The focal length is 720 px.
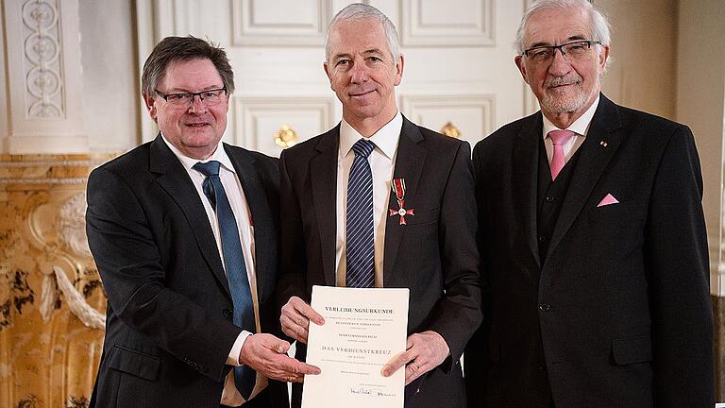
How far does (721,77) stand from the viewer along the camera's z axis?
3301 millimetres

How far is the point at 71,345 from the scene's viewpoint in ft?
10.5

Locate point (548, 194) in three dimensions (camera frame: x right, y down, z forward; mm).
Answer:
(481, -26, 1855)

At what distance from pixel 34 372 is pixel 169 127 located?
1.85m

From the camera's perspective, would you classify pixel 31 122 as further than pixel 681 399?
Yes

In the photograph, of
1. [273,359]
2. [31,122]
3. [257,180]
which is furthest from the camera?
[31,122]

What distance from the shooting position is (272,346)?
176 cm

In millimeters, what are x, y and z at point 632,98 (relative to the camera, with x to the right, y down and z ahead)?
(1428, -556, 3793)

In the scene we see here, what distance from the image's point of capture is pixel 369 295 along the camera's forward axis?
1675 millimetres

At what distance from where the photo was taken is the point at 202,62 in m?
1.91

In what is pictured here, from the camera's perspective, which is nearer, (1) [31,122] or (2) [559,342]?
(2) [559,342]

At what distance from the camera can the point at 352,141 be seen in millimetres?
1894

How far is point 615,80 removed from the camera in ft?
12.5

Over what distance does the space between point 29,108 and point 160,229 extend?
1.73 meters

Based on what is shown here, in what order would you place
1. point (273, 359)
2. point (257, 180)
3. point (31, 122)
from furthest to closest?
1. point (31, 122)
2. point (257, 180)
3. point (273, 359)

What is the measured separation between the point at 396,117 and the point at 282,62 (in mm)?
1826

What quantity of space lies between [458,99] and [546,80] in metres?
1.91

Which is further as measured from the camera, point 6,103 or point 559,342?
point 6,103

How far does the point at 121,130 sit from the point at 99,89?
0.22 meters

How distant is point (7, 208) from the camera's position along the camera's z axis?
3.13m

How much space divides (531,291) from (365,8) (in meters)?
0.84

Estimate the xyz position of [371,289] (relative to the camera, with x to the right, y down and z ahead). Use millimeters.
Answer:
(21, 200, 1680)

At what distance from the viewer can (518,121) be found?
6.93 feet
